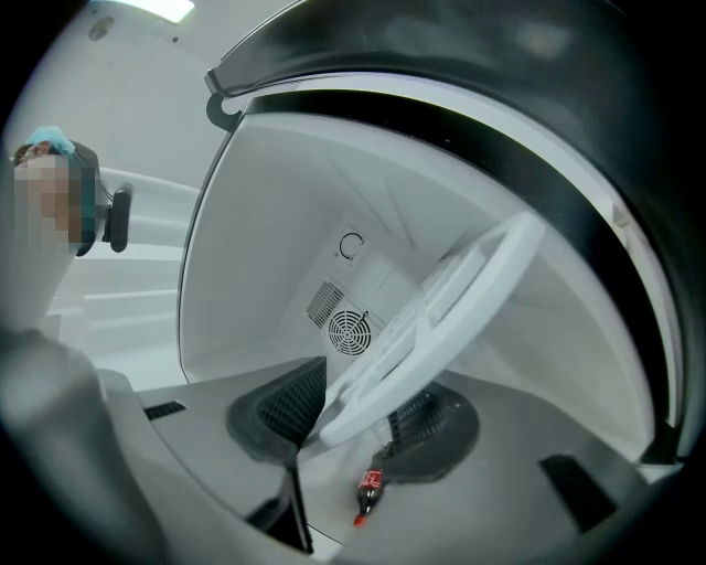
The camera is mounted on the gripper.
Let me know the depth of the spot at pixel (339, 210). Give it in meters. approx. 0.264 m
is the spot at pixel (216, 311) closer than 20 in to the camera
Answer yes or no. yes
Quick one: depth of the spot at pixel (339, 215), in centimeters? approx. 27.3 cm
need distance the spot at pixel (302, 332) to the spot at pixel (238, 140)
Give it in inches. approx. 13.1 in
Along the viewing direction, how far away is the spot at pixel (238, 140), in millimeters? approx. 110 mm
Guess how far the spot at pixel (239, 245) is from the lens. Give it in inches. approx. 7.1 in
